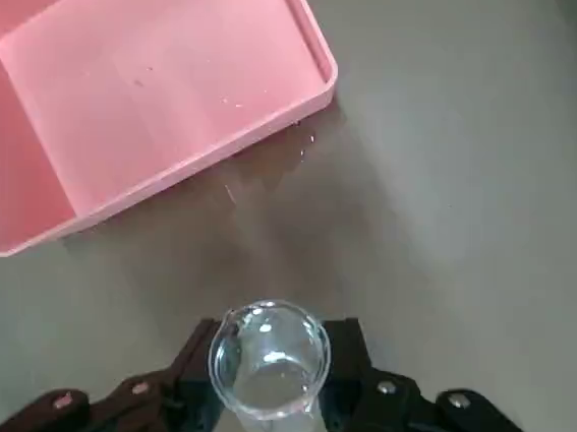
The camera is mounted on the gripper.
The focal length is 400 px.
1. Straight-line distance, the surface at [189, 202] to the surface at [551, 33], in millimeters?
About 372 mm
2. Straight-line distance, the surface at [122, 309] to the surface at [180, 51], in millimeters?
About 281 mm
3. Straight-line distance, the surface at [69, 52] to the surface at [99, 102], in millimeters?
About 61 mm
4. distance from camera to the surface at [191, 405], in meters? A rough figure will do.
About 0.11 m
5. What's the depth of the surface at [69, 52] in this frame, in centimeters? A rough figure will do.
About 41 cm
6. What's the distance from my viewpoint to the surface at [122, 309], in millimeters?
About 438 mm
